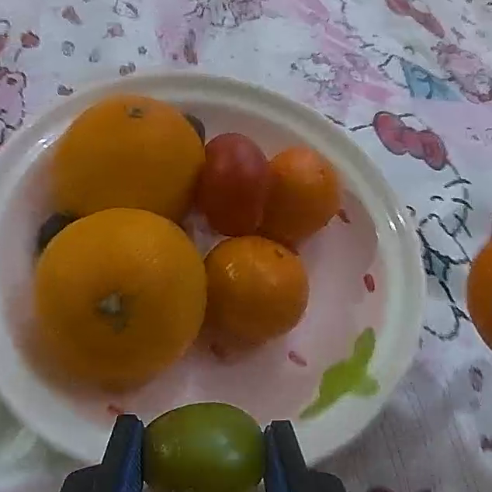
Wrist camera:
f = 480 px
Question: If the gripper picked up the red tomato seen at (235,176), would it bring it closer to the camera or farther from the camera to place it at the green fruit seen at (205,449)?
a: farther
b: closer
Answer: b: closer

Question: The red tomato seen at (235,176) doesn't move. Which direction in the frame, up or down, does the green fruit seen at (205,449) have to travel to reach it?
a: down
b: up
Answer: b: up

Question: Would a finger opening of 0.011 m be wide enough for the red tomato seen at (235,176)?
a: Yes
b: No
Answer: b: No

